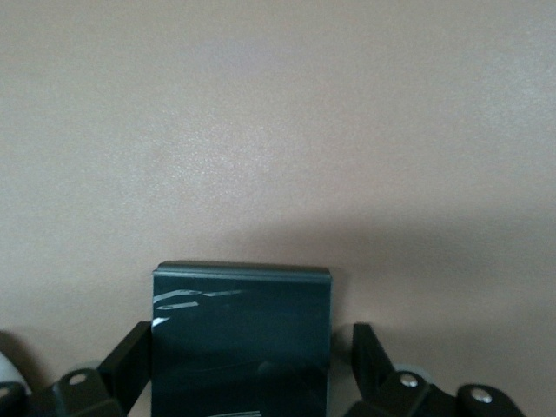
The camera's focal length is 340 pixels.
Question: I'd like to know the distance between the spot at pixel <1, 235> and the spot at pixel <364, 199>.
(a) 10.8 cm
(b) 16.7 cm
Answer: b

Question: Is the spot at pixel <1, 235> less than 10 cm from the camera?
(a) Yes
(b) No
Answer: b

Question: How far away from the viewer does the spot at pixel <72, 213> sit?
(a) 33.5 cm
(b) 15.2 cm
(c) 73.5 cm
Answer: b

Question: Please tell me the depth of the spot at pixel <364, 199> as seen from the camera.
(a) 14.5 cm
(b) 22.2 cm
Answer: a

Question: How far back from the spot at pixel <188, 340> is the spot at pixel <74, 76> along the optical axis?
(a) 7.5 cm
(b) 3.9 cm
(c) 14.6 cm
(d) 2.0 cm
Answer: d

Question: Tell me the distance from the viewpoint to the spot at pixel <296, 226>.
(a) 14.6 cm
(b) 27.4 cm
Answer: a

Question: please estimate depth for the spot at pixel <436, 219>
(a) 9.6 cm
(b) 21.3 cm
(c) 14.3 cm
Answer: c

